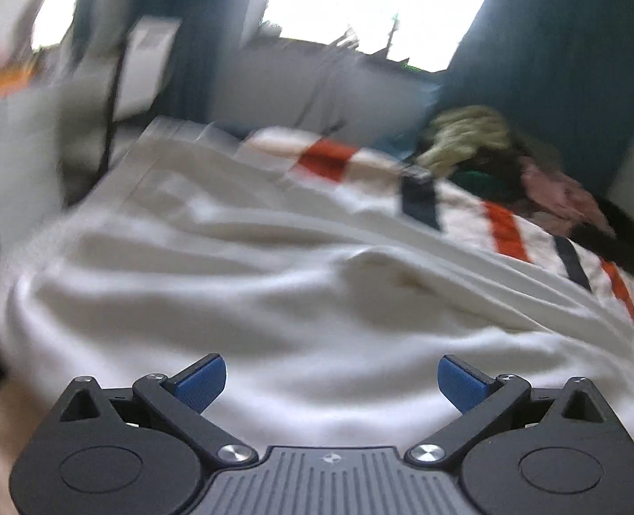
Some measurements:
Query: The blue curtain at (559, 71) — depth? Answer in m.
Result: 1.256 meters
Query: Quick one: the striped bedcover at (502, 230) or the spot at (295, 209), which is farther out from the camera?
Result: the striped bedcover at (502, 230)
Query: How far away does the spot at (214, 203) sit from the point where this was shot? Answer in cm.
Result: 39.8 centimeters
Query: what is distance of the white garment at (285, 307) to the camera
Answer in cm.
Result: 28.2 centimeters
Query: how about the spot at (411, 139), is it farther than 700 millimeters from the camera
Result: yes
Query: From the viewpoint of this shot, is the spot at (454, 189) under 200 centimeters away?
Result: yes
